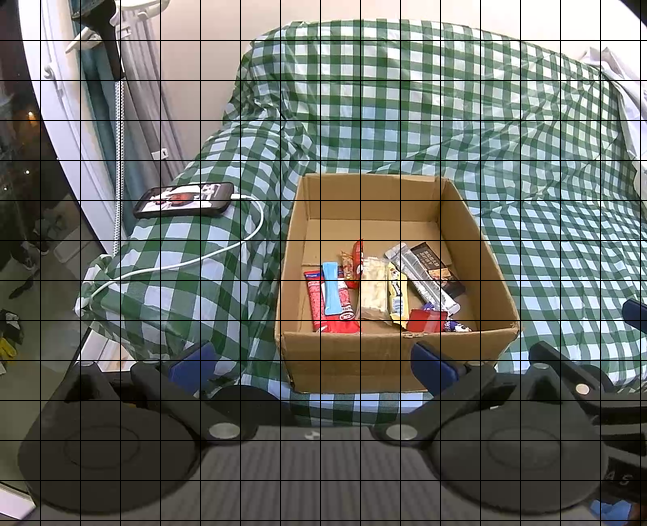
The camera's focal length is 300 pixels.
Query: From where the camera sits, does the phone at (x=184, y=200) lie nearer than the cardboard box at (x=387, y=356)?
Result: Nope
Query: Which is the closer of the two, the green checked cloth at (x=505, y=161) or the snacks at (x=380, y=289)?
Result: The snacks are nearer the lens.
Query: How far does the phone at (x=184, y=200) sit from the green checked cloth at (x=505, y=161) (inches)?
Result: They're about 29.7 in apart.
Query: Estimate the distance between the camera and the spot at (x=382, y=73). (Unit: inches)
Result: Somewhere near 24.5 in.
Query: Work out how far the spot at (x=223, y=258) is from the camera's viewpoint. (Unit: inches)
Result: 15.0 in from the camera.
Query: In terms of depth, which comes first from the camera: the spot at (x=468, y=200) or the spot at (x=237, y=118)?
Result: The nearer one is the spot at (x=468, y=200).
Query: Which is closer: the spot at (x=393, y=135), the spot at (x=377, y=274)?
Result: The spot at (x=377, y=274) is nearer.
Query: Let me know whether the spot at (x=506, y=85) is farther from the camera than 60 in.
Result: Nope
